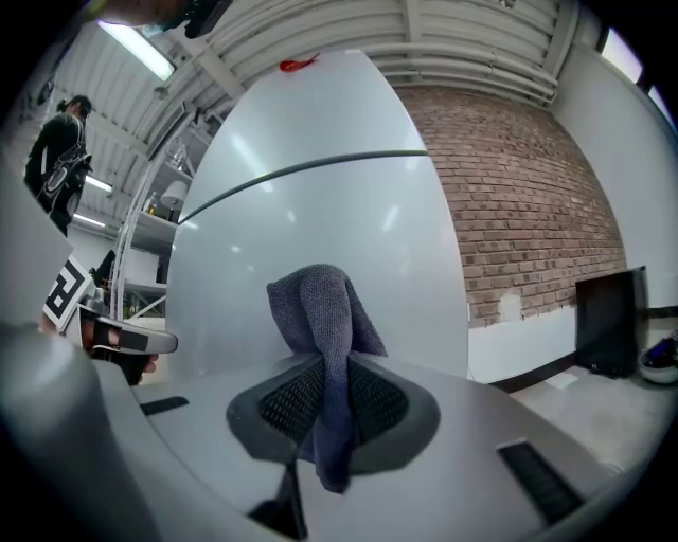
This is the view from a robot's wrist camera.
Operator: What depth would a depth sensor at the camera report for the surface at 278,266? Tell me briefly.
Robot: Depth: 0.178 metres.
Operator: Can you tell how far the surface at 212,181 is from the camera? Tell me briefly.
Robot: Estimated at 0.260 metres.
Operator: What is the depth value of the surface at 478,196? Tell me briefly.
Robot: Somewhere near 0.674 metres.
Operator: How far away from the viewer does the surface at 420,255 sit? Tell me briefly.
Robot: 0.146 metres from the camera.
